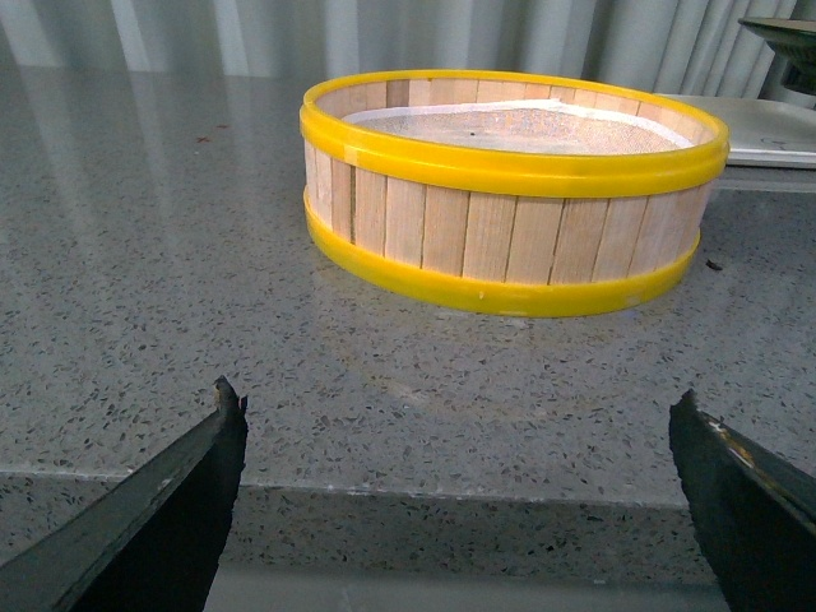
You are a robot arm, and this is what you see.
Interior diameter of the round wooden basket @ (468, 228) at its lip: 8 in
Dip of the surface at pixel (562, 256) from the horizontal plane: 89 deg
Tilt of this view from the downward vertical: 58 deg
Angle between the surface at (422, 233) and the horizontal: 89 deg
